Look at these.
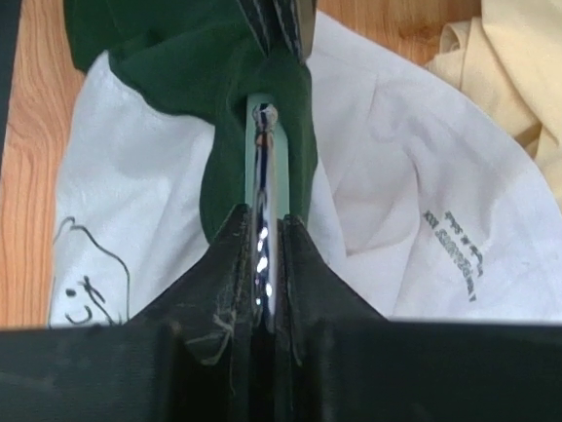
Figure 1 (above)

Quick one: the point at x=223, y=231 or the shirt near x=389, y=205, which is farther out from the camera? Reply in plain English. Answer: The shirt near x=389, y=205 is the farther one.
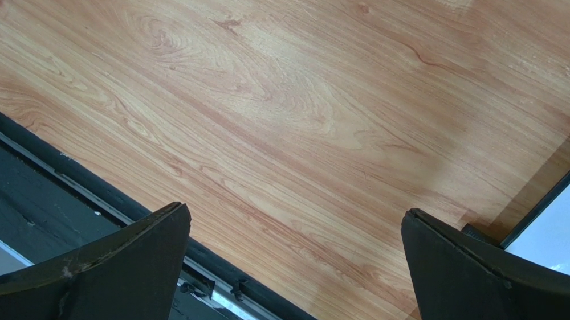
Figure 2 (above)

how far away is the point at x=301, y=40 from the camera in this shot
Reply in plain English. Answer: 0.298 m, roughly.
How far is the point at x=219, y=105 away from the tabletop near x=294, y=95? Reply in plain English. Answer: About 0.071 m, straight-line.
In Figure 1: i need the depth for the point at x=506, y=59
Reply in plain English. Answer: It's about 0.408 m away.
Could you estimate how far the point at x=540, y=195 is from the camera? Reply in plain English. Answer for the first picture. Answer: 0.396 m from the camera.
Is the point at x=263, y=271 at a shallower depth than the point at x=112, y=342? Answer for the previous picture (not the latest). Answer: nope
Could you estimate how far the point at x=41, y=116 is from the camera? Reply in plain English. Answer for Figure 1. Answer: Close to 0.407 m.
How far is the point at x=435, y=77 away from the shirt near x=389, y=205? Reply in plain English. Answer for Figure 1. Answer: Straight line: 0.096 m.
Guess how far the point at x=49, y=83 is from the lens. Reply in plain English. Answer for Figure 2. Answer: Around 0.389 m.
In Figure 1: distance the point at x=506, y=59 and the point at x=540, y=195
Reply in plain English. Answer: ~0.091 m
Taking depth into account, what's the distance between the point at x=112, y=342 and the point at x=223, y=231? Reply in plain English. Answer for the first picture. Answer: Best guess: 0.097 m.
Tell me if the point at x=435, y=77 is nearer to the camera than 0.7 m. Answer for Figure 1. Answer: yep
